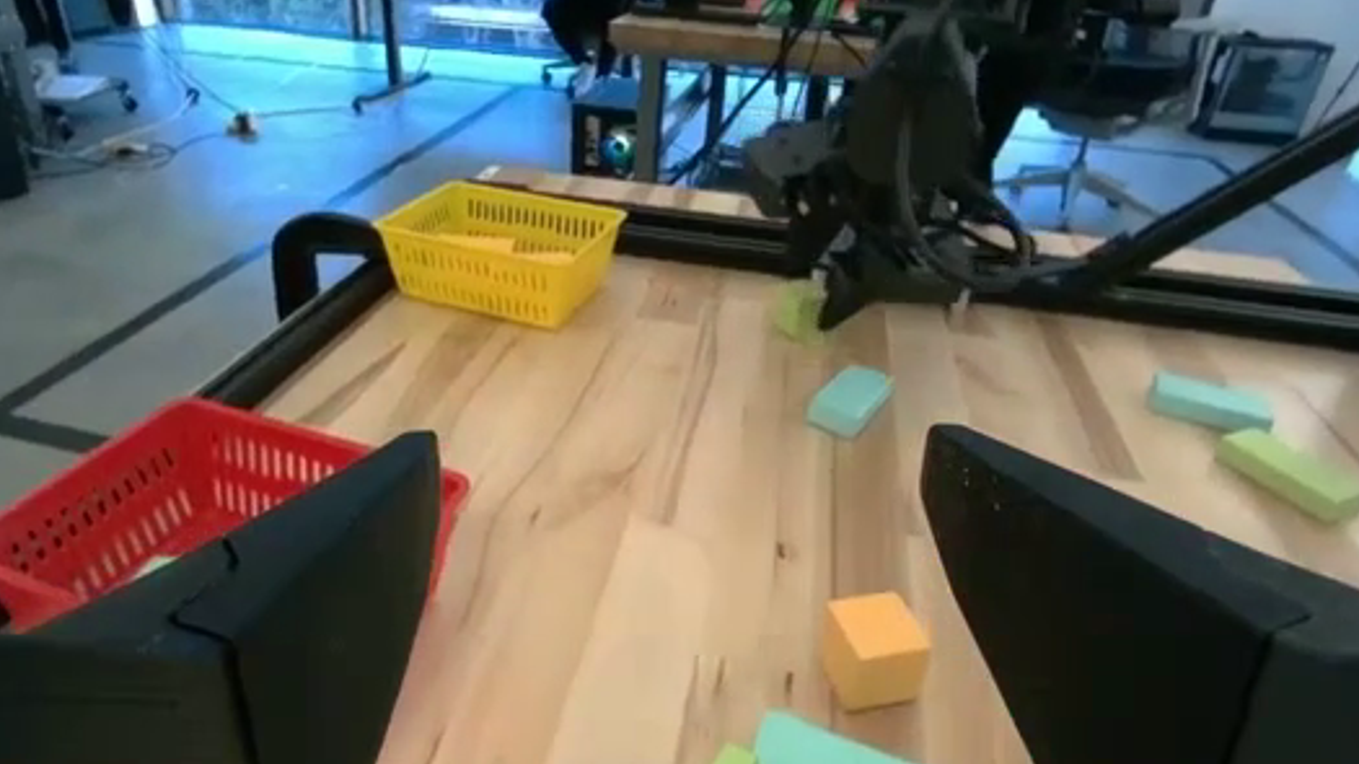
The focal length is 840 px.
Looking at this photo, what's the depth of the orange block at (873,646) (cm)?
31.1

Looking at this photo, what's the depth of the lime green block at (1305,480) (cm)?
43.6

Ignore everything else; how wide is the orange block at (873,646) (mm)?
39

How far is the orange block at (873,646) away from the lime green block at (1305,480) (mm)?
299

